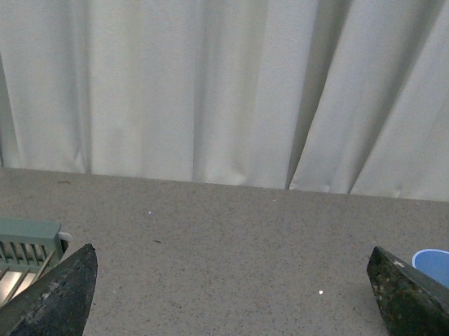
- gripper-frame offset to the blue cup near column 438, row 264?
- 28.0 centimeters right, then 20.1 centimeters down, then 21.8 centimeters forward
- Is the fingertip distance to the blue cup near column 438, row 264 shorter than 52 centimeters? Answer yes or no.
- Yes
